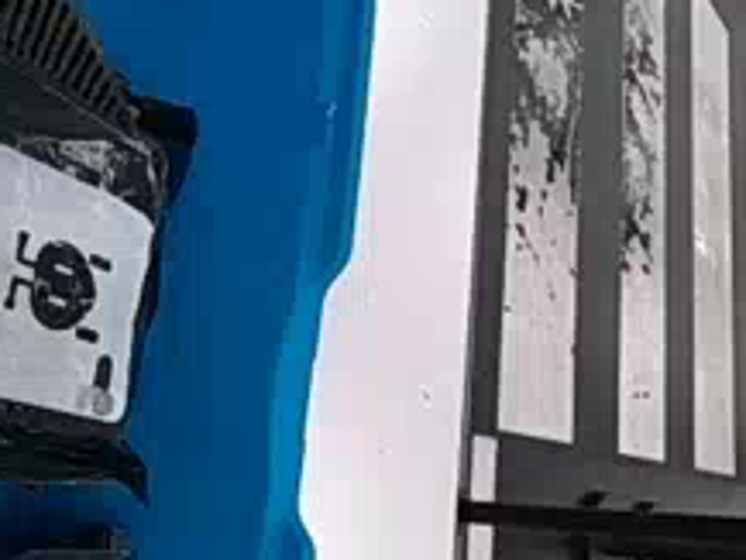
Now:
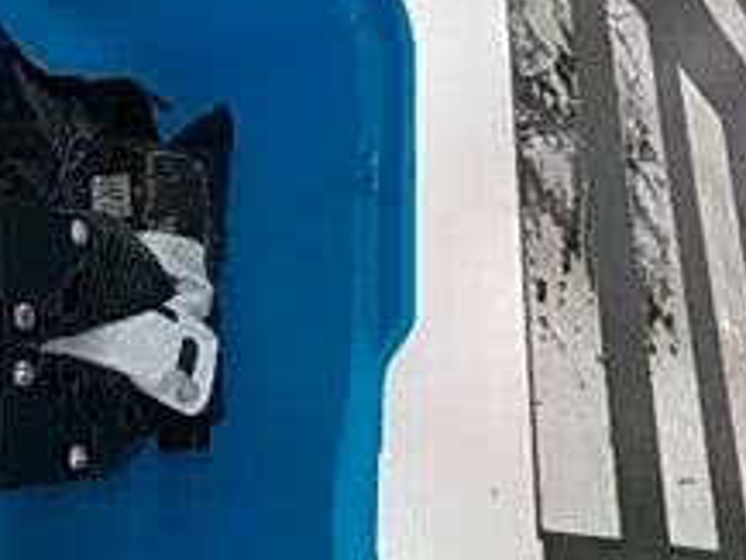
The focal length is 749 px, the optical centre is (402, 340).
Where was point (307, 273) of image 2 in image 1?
[262, 201]
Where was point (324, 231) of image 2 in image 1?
[279, 167]
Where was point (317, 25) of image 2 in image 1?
out of view
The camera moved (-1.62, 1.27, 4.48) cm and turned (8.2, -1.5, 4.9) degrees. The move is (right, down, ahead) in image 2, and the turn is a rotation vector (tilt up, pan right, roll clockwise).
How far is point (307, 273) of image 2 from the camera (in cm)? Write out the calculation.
Match in image 1: (262, 201)
Lens distortion: small
Corrected for the turn = (262, 201) rotated by (-8.2, 1.5, -4.9) degrees = (278, 321)
Shift in y = 321 - 273 = 48 px
Pixels from centre = 321 - 340 = -19 px
Depth = (focal length * move down - pixels from centre * move ahead) / shift = (749 * 1.27 - (-19) * 4.48) / 48 = (951.23 - (-85.12)) / 48 = 1036.35 / 48 = 21.6 cm
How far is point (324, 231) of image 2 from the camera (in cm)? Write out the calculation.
Match in image 1: (279, 167)
Lens distortion: small
Corrected for the turn = (279, 167) rotated by (-8.2, 1.5, -4.9) degrees = (292, 287)
Shift in y = 287 - 231 = 56 px
Pixels from centre = 287 - 340 = -53 px
Depth = (focal length * move down - pixels from centre * move ahead) / shift = (749 * 1.27 - (-53) * 4.48) / 56 = (951.23 - (-237.44)) / 56 = 1188.67 / 56 = 21.2 cm
